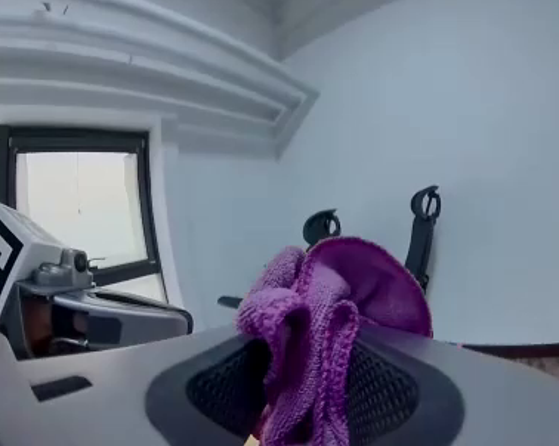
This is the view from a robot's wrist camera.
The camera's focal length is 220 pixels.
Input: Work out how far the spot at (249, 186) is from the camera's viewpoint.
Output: approx. 175.1 centimeters
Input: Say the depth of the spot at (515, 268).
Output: approx. 82.0 centimeters
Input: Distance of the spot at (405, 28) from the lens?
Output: approx. 104.8 centimeters
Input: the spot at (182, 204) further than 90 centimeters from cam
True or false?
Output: true
